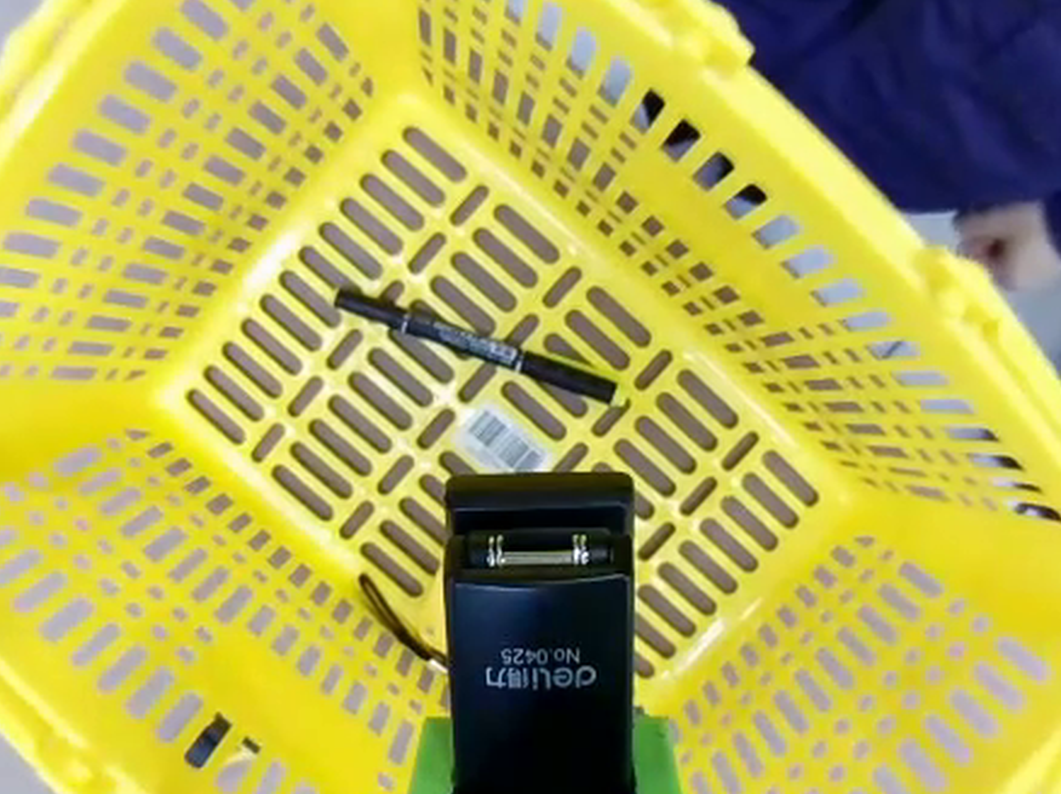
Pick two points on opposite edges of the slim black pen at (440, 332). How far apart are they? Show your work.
Real span ≈ 12.6 cm
Edge pixels: (335, 296), (614, 393)
Apparent span = sqrt((614 - 335)^2 + (393 - 296)^2) = 295 px
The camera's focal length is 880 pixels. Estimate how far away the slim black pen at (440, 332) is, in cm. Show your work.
Distance = focal length * real span / apparent span = 880 * 12.6 / 295 = 37.6 cm
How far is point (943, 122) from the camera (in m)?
0.401
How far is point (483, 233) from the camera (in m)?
0.366
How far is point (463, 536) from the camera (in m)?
0.126
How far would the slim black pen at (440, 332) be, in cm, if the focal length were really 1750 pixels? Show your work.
Distance = focal length * real span / apparent span = 1750 * 12.6 / 295 = 74.7 cm
